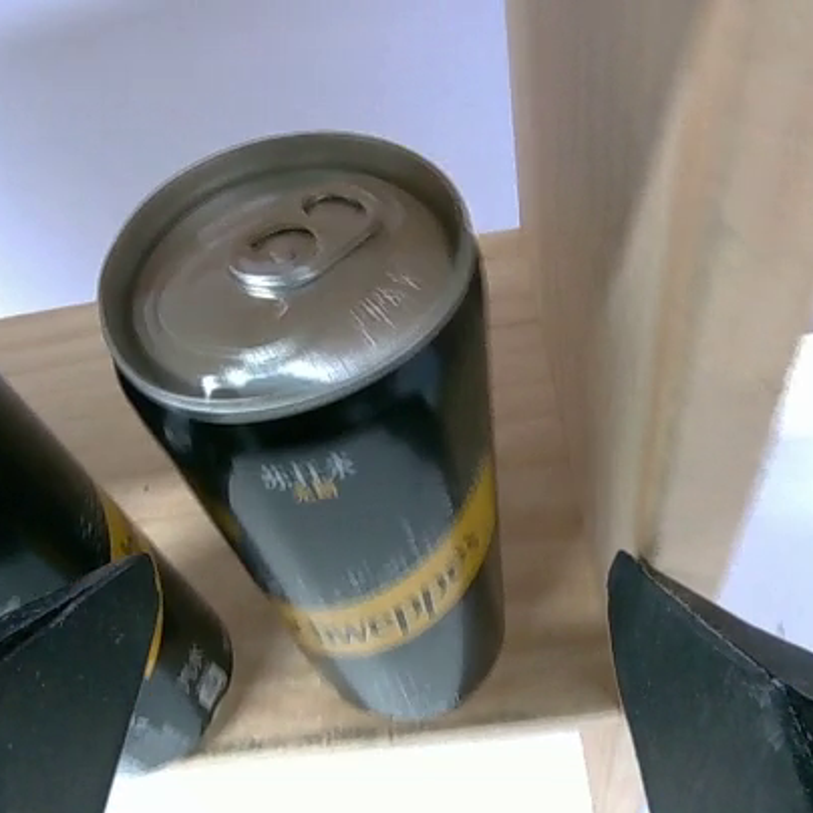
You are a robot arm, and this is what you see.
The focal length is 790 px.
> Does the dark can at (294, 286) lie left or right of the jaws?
left
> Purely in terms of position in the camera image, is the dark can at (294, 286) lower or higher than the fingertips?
higher
